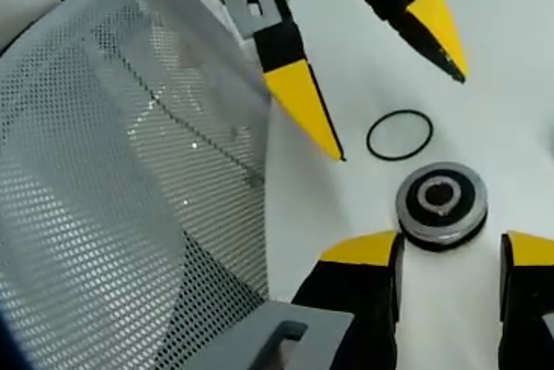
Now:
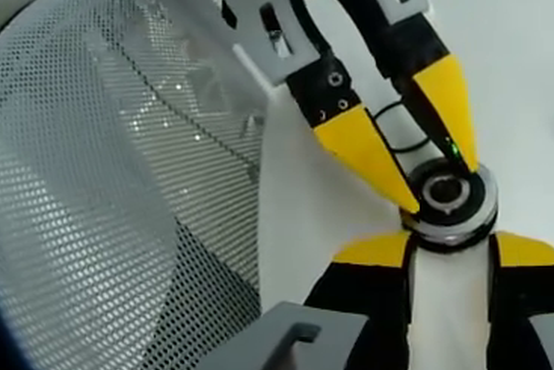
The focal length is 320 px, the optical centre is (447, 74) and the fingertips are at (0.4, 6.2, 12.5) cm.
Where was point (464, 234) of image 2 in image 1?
[456, 233]
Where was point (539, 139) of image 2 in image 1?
[526, 146]
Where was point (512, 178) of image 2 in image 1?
[500, 182]
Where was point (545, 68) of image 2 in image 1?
[533, 77]
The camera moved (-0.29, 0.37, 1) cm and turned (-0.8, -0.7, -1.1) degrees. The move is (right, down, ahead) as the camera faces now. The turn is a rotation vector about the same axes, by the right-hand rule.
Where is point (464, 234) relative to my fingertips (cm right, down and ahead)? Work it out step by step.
Match in image 1: (456, 233)
Lens distortion: too large to triangulate
Estimated depth ≈ 11.0 cm
Right of the camera ≈ 0.6 cm
Down from the camera ≈ 6.0 cm
From the fingertips = (right, down, depth) − fingertips = (0.6, 6.0, 11.0) − (0.4, 6.2, 12.5) = (0.2, -0.2, -1.5) cm
Between the fingers? yes
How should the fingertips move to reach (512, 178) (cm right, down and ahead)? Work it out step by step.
Match in image 1: (500, 182)
Lens distortion: small
With the camera's turn undone = (500, 182) rotated by (0.8, 0.7, 1.1) degrees = (502, 178)
Shift in x = 502 − 512 = -10 px
Pixels from centre = 502 − 447 = 55 px
Depth = (focal length × move right − pixels from centre × move ahead) ÷ shift = (320 × (-0.29) − 55 × 1) ÷ (-10) = (-92.8 − 55) ÷ (-10) = -147.8 ÷ (-10) = 14.8 cm
Right of the camera ≈ 3.2 cm
Down from the camera ≈ 5.1 cm
From the fingertips = (right, down, depth) − fingertips = (3.2, 5.1, 14.8) − (0.4, 6.2, 12.5) = (2.8, -1.1, 2.3) cm
Between the fingers? no
